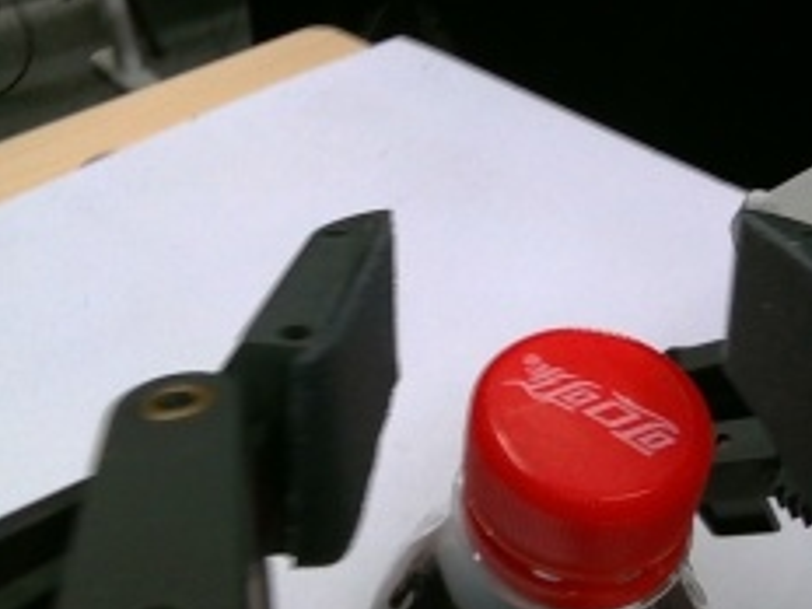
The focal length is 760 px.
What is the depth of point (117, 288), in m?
0.389
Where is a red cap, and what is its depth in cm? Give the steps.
Pixel: (589, 418)
Edge pixels: (467, 453), (702, 492)
Apparent size = √((702 − 467)² + (492 − 453)²) = 238 px
Actual size ≈ 3.2 cm
Depth = focal length × actual size / apparent size = 760 × 3.2 / 238 = 10.2 cm
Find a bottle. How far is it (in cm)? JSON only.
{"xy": [544, 589], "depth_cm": 10.3}
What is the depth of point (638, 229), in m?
0.465
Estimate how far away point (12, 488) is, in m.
0.305
